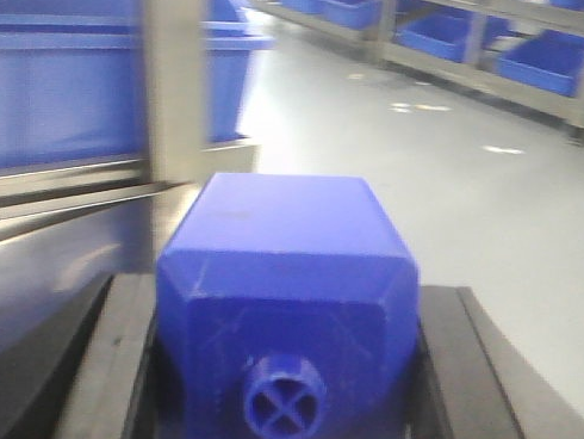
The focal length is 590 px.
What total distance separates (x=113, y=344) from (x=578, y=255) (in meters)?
2.287

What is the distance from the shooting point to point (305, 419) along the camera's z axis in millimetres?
92

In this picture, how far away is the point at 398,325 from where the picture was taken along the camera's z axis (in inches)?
3.65

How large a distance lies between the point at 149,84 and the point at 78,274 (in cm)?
23.3

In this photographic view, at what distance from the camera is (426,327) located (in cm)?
9.8

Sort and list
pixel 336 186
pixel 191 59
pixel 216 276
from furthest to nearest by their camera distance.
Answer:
pixel 191 59, pixel 336 186, pixel 216 276

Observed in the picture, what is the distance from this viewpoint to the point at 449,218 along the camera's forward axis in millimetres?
2295

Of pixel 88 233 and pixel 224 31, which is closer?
pixel 88 233

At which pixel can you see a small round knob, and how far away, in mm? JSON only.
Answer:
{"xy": [285, 401], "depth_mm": 90}

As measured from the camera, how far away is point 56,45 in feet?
1.987

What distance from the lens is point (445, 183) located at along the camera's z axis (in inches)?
100.50

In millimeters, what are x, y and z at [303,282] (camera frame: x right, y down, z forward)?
(2, 10, 91)

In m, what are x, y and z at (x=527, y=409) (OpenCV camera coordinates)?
(0.031, 0.025, 0.081)

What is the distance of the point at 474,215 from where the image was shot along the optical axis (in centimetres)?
231.4

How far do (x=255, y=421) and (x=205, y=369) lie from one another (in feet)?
0.036

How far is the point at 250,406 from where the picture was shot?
90 millimetres

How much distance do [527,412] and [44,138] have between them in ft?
2.178

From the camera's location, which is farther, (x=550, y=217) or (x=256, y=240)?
(x=550, y=217)
